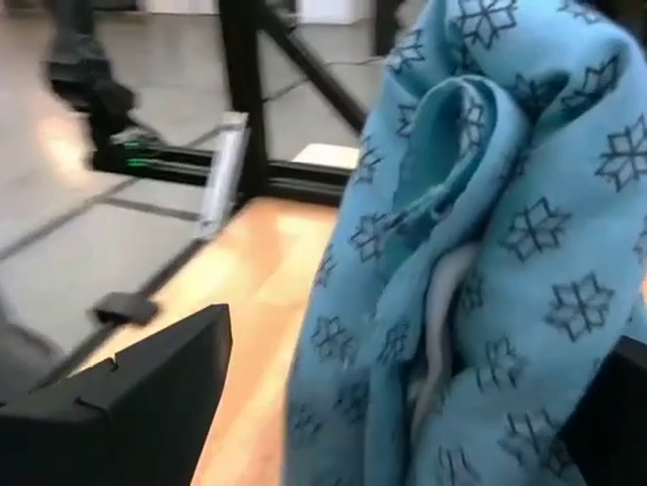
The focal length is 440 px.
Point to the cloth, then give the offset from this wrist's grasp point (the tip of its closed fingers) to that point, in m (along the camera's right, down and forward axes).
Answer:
[506, 230], offset (0.018, -0.021, -0.037)

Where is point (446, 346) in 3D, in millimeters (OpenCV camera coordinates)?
(22, 19, 78)

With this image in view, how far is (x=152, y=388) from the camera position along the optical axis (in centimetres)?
6.9

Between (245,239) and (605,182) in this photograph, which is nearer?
(605,182)

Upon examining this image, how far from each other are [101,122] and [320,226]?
0.350 meters

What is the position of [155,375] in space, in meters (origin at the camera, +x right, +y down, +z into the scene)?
(-0.027, 0.021, 0.070)

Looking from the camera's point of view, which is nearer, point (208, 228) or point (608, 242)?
point (608, 242)

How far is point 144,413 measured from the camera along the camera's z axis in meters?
0.067

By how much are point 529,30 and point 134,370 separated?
3.27 inches

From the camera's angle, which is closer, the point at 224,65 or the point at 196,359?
the point at 196,359

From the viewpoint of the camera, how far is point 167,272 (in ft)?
1.421

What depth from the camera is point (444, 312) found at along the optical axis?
0.077 metres

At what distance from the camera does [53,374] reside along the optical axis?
1.083 ft

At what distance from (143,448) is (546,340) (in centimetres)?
6.4

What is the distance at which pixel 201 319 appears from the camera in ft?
0.305

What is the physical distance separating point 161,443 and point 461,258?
60mm

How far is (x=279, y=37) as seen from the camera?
1.439 feet

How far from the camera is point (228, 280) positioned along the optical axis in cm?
42.0
